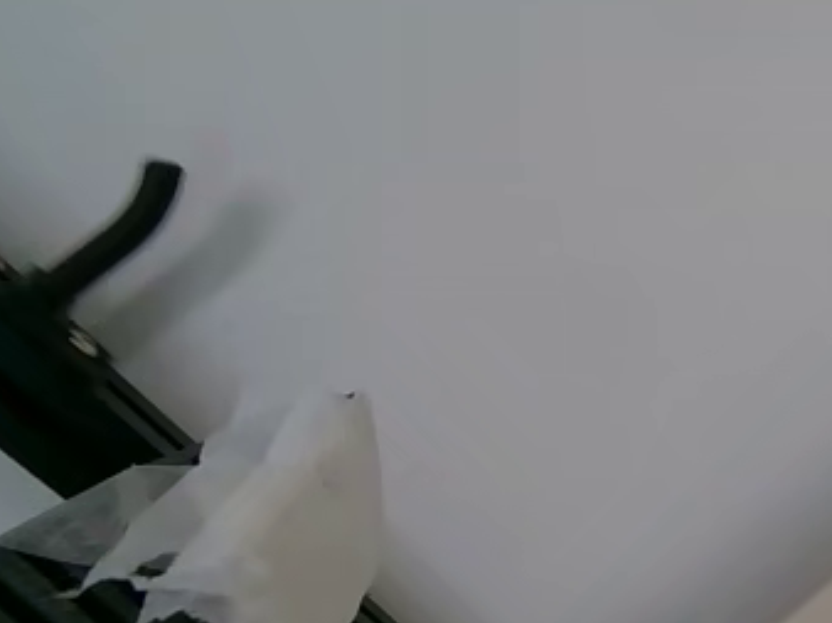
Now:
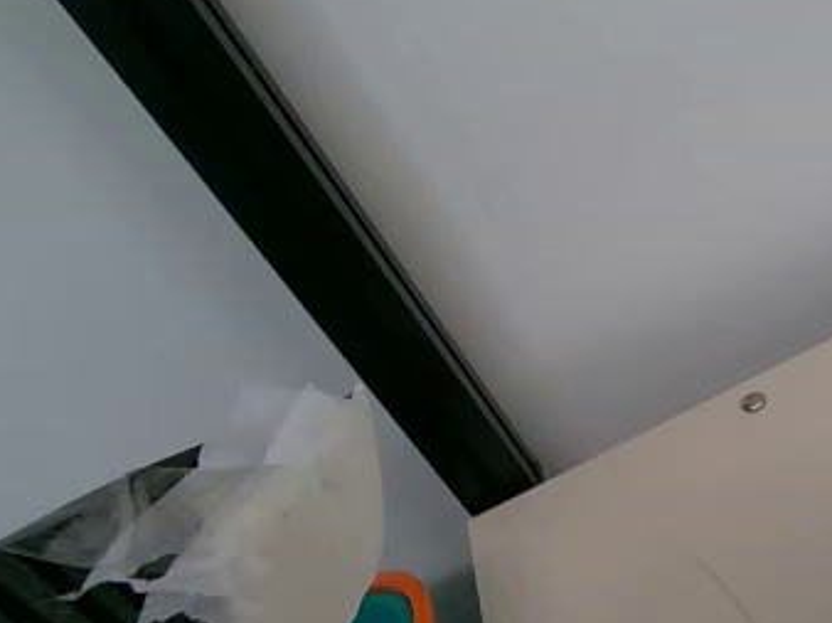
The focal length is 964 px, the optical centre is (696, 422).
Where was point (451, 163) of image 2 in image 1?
[429, 519]
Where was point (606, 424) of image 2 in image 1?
out of view
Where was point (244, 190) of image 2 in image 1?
hidden
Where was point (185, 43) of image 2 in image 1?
hidden
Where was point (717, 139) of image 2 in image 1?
[669, 436]
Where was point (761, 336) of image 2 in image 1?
[755, 597]
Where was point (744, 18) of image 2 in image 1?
[667, 330]
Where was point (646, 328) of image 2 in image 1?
[643, 619]
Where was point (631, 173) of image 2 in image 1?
[596, 485]
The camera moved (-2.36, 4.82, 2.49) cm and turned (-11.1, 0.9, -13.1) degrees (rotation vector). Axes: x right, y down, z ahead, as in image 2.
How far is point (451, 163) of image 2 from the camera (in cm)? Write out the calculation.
Match in image 1: (429, 519)
Lens distortion: small
With the camera's turn undone = (429, 519) rotated by (11.1, -0.9, 13.1) degrees = (417, 268)
Parallax in y = 268 − 163 = 105 px
Pixels from centre = 268 − 422 = -154 px
Depth = (focal length × move down − pixels from centre × move ahead) ÷ parallax = (964 × 4.82 − (-154) × 2.49) ÷ 105 = (4646.48 − (-383.46)) ÷ 105 = 5029.94 ÷ 105 = 47.9 cm
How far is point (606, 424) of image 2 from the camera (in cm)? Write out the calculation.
Match in image 1: out of view, so can't triangulate
Estimated depth ≈ 58.2 cm
